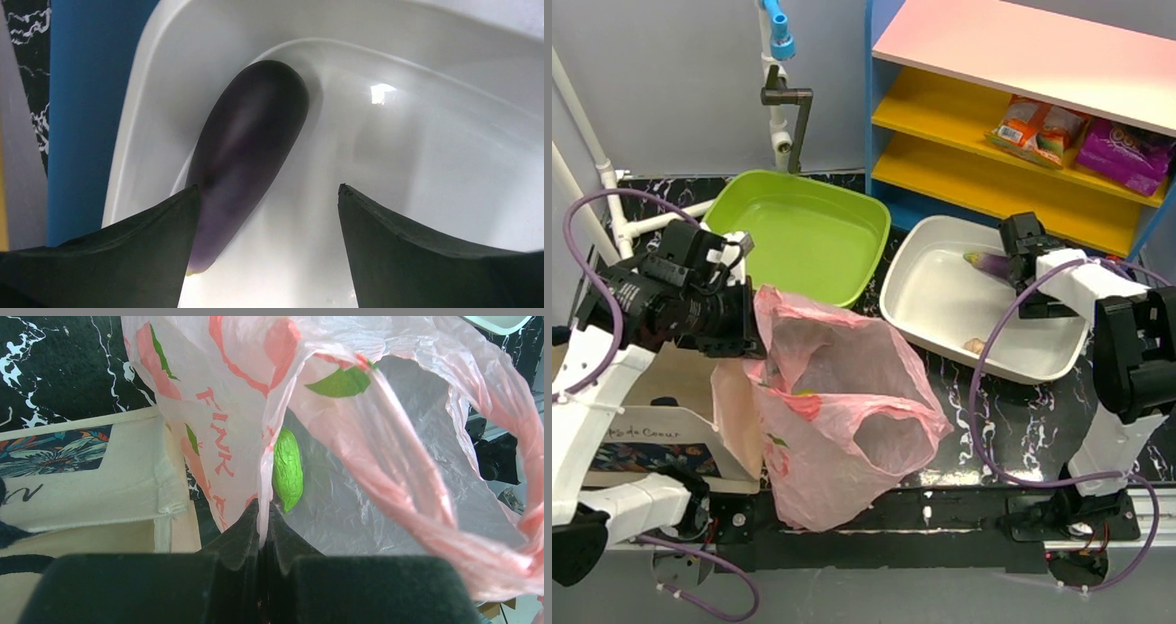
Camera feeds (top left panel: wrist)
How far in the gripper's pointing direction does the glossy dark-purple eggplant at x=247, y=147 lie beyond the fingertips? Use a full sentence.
Looking down the gripper's axis, the fingertips are behind the glossy dark-purple eggplant at x=247, y=147 by 1.7 centimetres.

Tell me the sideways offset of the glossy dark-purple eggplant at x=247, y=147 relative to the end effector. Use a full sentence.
Measured left/right from the fingertips, the glossy dark-purple eggplant at x=247, y=147 sits 1.1 centimetres left.

